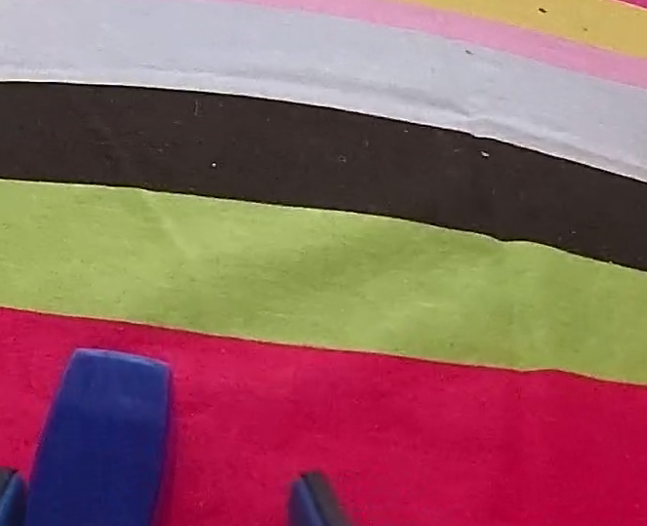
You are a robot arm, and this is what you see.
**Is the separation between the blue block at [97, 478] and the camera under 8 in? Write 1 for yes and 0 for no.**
1

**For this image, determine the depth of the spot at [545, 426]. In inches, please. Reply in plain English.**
The spot at [545, 426] has a depth from the camera of 5.9 in.

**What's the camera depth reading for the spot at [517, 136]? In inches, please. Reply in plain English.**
The spot at [517, 136] sits 8.3 in from the camera.

